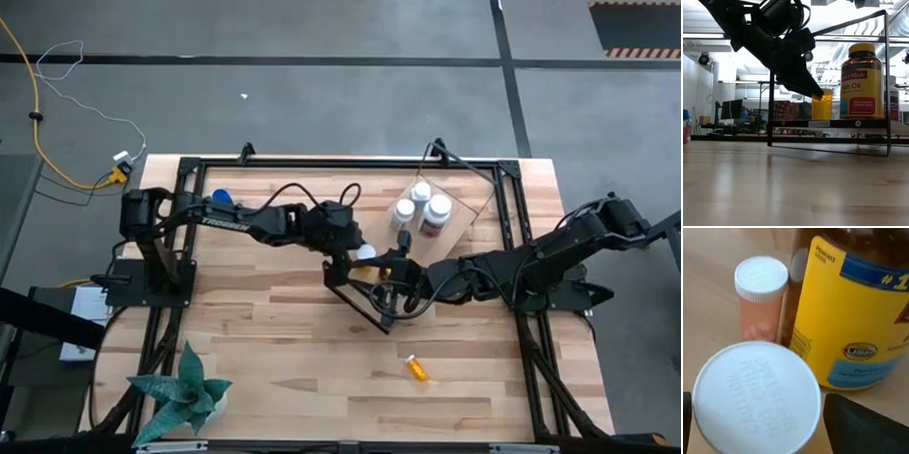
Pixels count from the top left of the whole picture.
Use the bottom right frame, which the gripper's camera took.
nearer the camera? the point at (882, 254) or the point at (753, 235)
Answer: The point at (882, 254) is nearer.
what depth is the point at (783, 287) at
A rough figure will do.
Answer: Depth: 16 cm.
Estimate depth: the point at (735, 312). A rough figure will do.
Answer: About 22 cm from the camera.
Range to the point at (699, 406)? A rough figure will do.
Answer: That's 9 cm.
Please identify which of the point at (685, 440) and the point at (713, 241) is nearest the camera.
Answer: The point at (685, 440) is closer.
